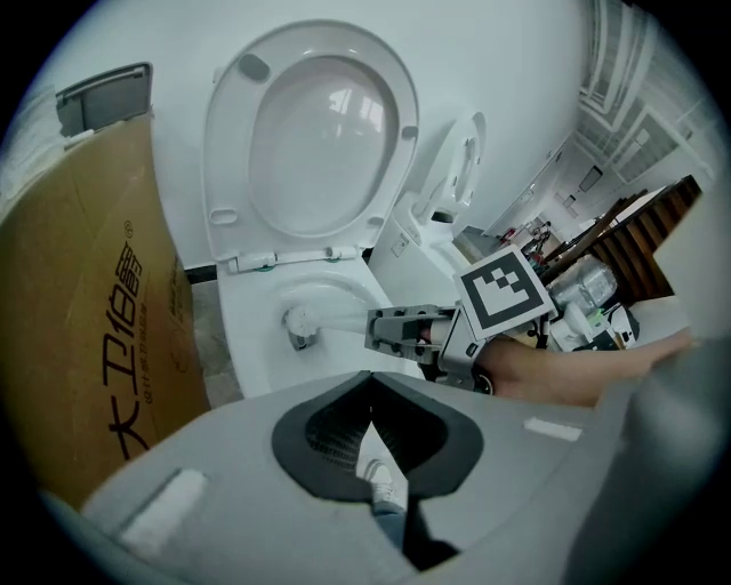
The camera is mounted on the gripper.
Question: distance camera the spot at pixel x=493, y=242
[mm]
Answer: 2649 mm

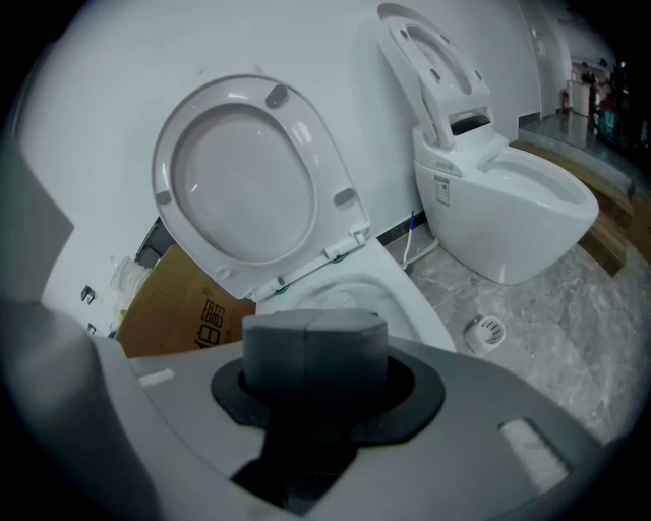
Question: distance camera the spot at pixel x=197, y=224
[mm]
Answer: 239 mm

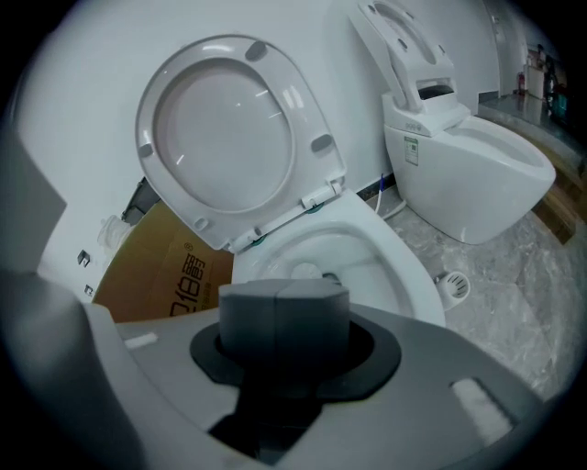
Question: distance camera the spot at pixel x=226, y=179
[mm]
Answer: 244 mm

